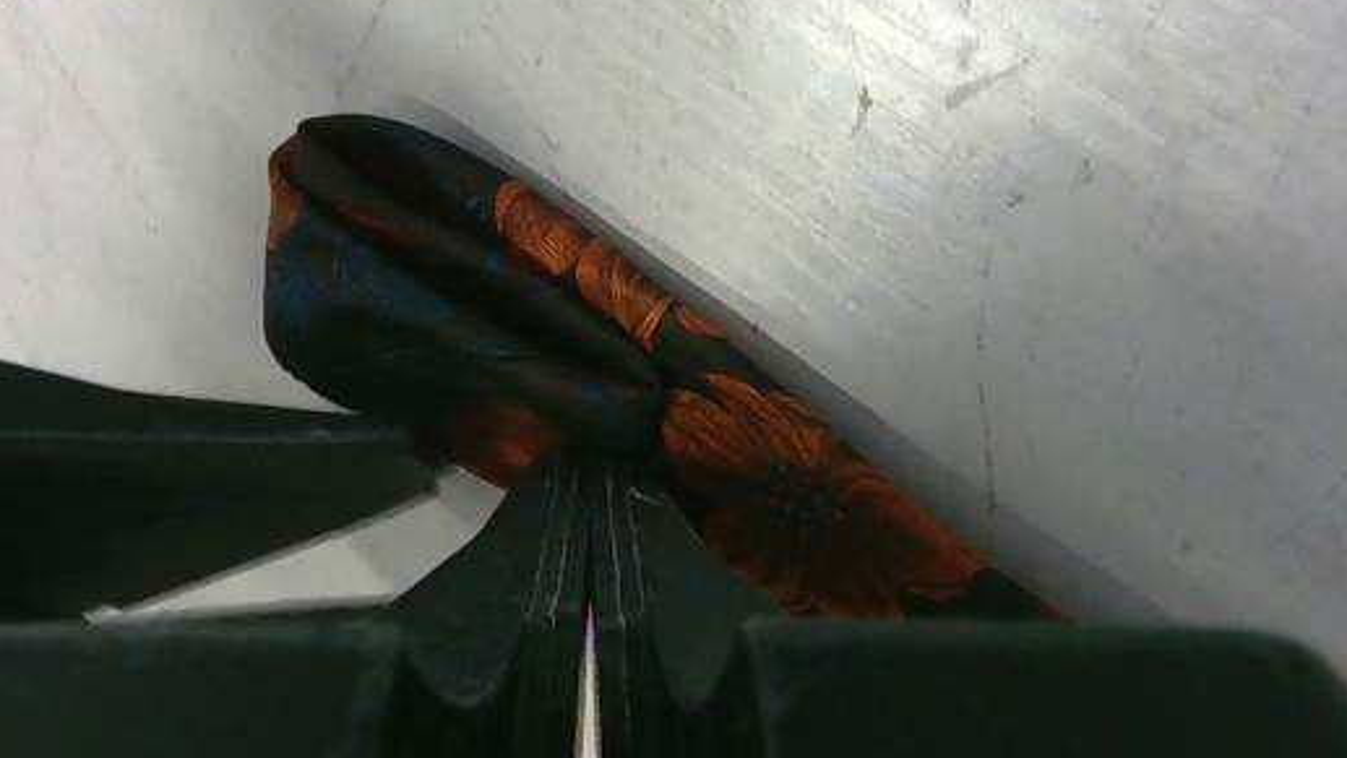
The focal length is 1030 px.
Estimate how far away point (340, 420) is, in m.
0.142
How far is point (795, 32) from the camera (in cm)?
11.0
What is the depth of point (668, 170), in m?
0.129
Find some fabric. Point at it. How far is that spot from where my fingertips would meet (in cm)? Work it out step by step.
Where the fingertips would meet: at (576, 425), depth ≈ 14.9 cm
Fabric: at (441, 300), depth ≈ 14.3 cm
Forward = object depth - fingertip depth = 14.3 - 14.9 = -0.6 cm
Right of the fingertips ≈ -1.9 cm
Down from the fingertips ≈ -1.8 cm
Total distance = √(forward² + right² + down²) = √((-0.6)² + (-1.9)² + (-1.8)²) = 2.7 cm
